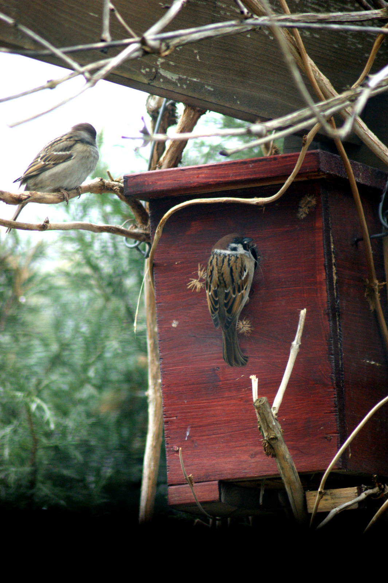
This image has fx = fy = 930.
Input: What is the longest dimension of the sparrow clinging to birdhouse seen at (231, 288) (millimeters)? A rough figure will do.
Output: Around 135 mm.
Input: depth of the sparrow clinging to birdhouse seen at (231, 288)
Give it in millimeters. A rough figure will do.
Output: Around 953 mm.
